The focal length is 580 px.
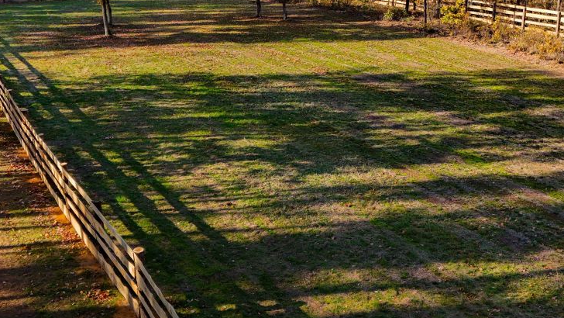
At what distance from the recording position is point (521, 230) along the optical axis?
1178 cm

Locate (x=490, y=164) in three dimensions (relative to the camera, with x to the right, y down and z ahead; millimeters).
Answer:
(5445, 140, 15148)

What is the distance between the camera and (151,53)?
2925 cm

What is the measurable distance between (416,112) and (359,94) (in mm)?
2965

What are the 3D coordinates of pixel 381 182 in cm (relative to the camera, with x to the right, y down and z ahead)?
(242, 56, 1414)

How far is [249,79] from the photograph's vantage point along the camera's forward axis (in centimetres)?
2408

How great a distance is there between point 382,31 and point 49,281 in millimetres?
29114

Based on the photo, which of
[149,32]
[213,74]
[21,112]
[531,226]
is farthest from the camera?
[149,32]

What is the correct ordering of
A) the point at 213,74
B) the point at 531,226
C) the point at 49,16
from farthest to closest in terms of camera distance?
1. the point at 49,16
2. the point at 213,74
3. the point at 531,226

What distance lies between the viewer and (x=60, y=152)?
15962 millimetres

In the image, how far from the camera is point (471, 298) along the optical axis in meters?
9.56

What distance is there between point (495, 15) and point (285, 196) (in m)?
25.9

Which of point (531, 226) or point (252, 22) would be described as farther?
point (252, 22)

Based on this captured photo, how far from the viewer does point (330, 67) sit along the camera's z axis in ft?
85.6

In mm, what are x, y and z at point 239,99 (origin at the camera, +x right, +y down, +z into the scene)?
(-1574, -2184, 21174)

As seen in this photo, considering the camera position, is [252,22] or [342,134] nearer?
[342,134]

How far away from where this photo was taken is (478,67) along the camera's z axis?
26091mm

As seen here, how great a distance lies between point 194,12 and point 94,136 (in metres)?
29.3

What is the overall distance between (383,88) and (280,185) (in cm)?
1013

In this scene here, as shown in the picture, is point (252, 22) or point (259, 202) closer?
point (259, 202)

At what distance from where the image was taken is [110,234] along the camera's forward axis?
397 inches

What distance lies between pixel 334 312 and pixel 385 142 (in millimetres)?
8512

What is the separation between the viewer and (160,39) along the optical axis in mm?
32856
